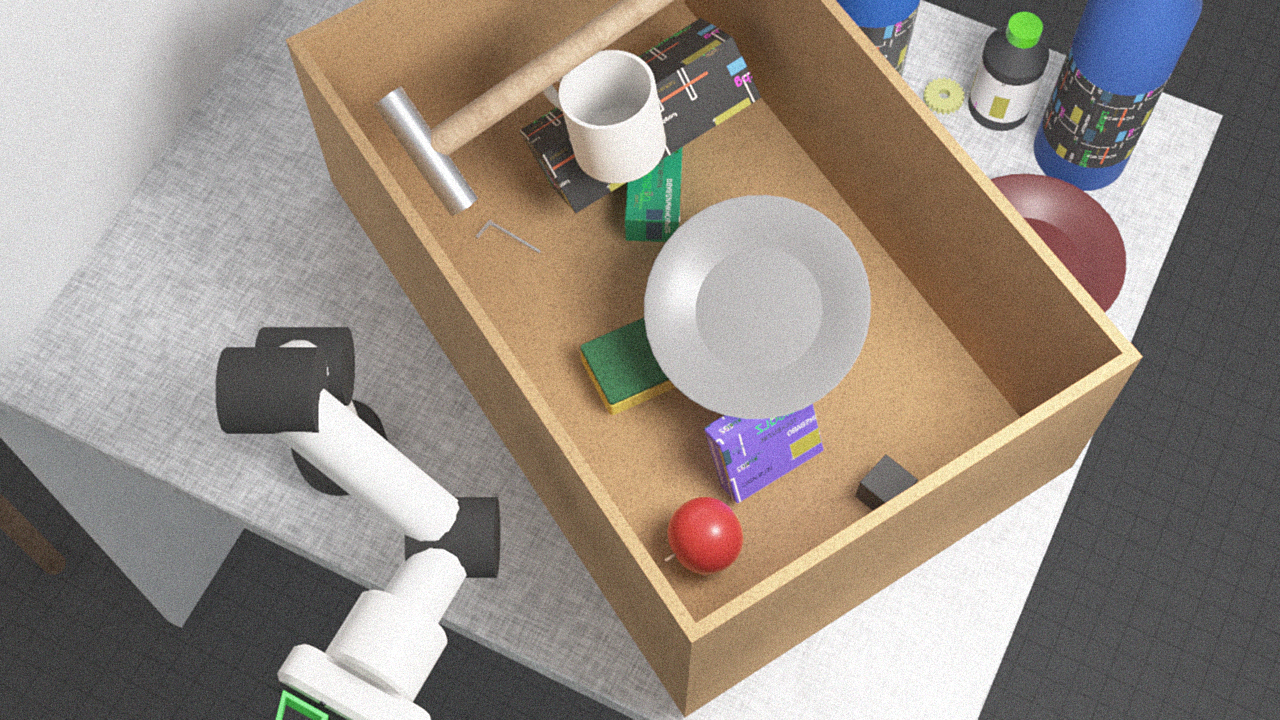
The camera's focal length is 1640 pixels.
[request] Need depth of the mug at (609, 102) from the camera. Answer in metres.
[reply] 1.43 m.
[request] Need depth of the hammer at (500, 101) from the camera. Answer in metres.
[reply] 1.34 m.
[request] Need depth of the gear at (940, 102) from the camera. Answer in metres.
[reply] 1.57 m.
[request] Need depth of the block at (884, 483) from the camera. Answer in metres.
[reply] 1.37 m.
